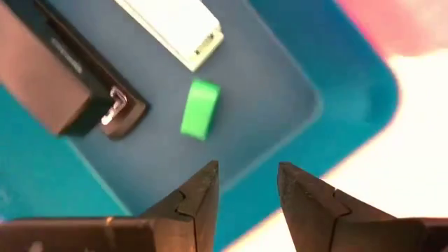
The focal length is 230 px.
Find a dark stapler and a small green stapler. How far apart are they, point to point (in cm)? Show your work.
Dark stapler: at (66, 84), depth: about 11.3 cm
Small green stapler: at (199, 109), depth: about 14.7 cm
Gap across the image: about 6.4 cm
Depth gap = 14.7 - 11.3 = 3.4 cm
Straight-line distance = sqrt(gap across the image^2 + depth gap^2) = sqrt(6.4^2 + 3.4^2) = 7.2 cm
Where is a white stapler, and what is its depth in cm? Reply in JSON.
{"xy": [175, 28], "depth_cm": 12.8}
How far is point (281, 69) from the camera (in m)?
0.16
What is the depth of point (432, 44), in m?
0.16
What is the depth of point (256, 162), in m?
0.17
